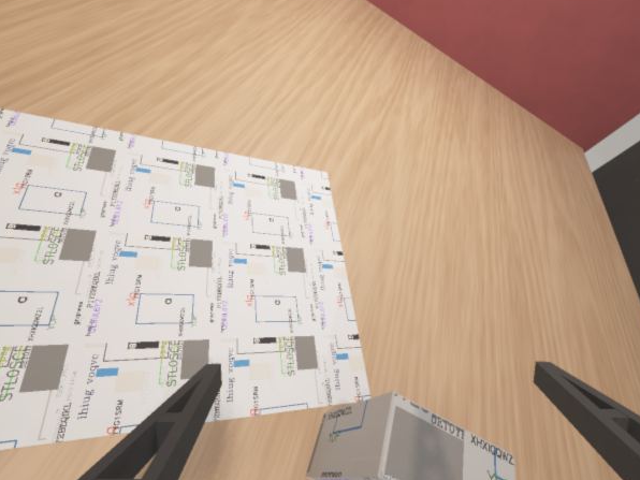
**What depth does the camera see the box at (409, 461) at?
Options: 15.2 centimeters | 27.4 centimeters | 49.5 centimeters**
15.2 centimeters

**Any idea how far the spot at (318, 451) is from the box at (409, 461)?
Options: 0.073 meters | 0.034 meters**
0.073 meters

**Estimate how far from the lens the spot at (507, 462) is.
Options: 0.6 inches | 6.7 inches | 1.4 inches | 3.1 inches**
6.7 inches

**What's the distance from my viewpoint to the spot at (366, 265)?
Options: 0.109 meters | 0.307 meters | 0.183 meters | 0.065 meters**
0.307 meters

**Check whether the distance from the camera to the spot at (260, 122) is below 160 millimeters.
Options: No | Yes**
No

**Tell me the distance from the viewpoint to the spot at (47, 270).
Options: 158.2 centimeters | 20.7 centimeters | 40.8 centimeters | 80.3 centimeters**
20.7 centimeters

